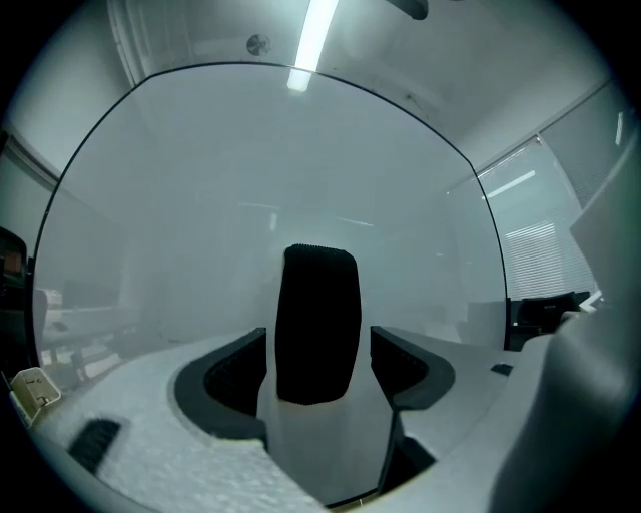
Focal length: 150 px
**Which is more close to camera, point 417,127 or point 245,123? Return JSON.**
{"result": "point 245,123"}

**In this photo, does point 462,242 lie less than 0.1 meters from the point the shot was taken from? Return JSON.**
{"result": false}

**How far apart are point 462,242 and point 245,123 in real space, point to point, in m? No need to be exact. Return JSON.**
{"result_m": 0.39}

